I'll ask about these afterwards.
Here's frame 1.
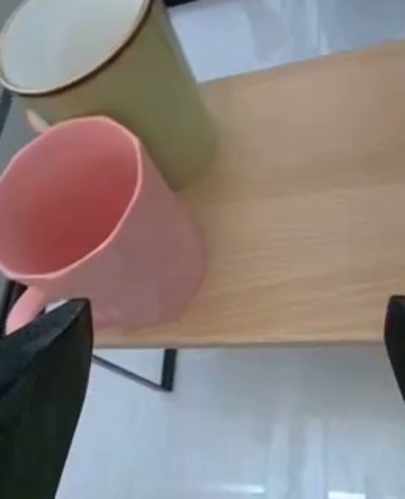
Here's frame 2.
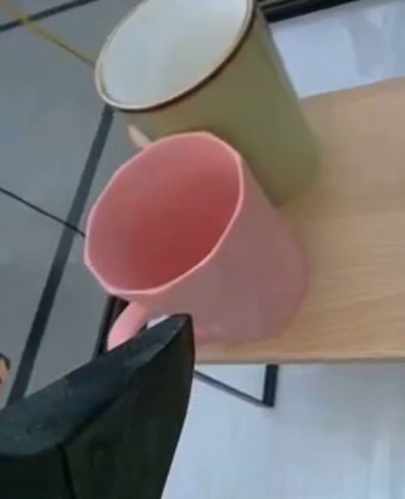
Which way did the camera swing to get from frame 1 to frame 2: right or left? left
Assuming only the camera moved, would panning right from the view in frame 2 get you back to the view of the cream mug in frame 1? yes
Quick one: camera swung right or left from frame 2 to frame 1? right
